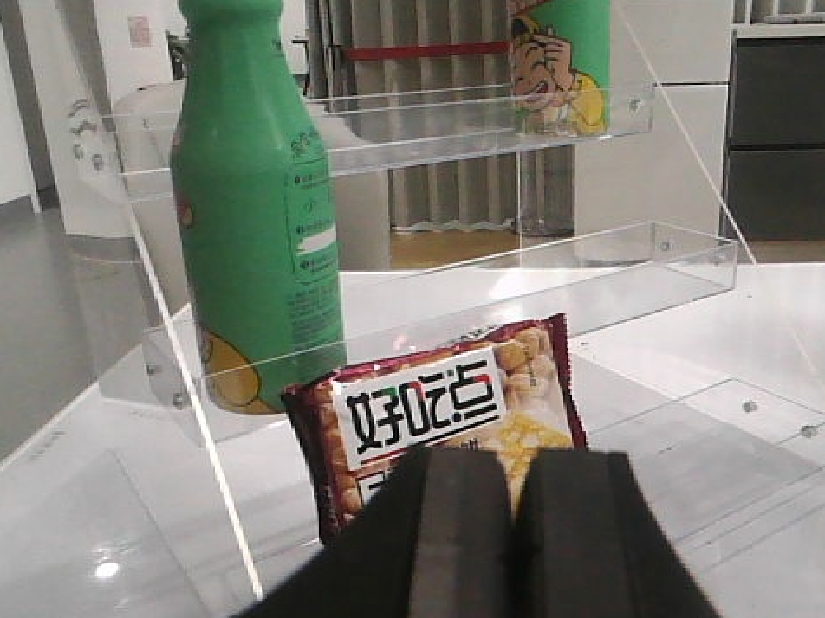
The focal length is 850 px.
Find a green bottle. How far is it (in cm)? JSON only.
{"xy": [248, 160], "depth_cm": 34.6}
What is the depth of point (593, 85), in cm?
53.4
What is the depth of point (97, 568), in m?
0.447
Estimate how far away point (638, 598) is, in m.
0.083
